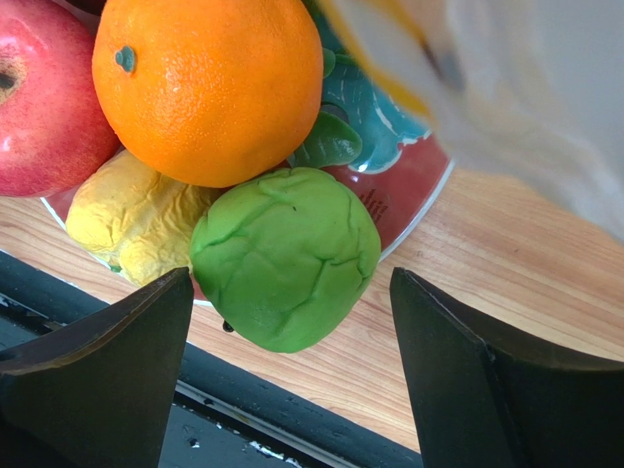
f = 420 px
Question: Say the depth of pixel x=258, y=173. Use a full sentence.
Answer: From where the picture was taken, pixel x=258, y=173 is about 5.7 inches away.

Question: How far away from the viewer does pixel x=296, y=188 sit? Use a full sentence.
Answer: The distance between the lens and pixel x=296, y=188 is 5.6 inches.

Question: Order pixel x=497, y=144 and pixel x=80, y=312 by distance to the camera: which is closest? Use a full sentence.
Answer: In this photo, of pixel x=497, y=144 and pixel x=80, y=312, the one closer to the camera is pixel x=497, y=144.

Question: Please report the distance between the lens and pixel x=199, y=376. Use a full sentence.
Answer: The estimated depth of pixel x=199, y=376 from the camera is 10.2 inches.

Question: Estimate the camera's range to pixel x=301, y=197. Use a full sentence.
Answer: The z-distance from the camera to pixel x=301, y=197 is 5.5 inches.

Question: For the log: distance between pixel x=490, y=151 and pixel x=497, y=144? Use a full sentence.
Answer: In the real scene, pixel x=490, y=151 and pixel x=497, y=144 are separated by 0.2 inches, point to point.

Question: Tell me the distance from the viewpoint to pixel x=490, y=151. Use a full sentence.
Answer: Looking through the camera, pixel x=490, y=151 is about 7.8 inches away.

